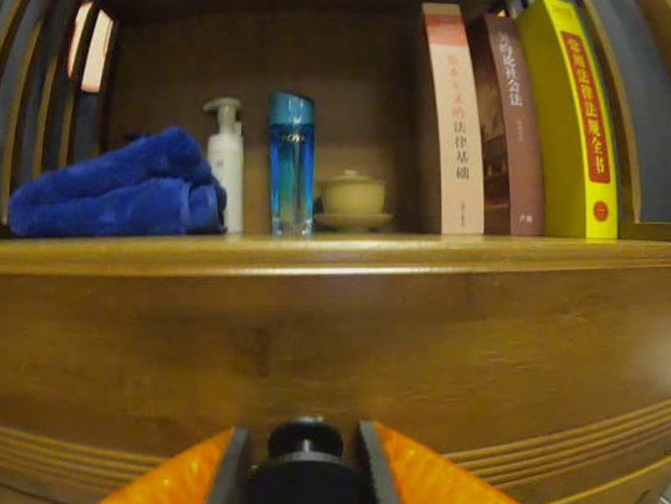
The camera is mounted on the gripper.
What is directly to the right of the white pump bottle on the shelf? A blue bottle
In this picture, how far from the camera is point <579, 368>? 15.6cm
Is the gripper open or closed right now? Open
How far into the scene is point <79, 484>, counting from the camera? 13.7cm
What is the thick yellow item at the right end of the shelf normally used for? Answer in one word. Reading
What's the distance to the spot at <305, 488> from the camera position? 11.7cm
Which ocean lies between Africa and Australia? The Indian Ocean lies between Africa and Australia.
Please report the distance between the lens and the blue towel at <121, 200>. 29.3cm
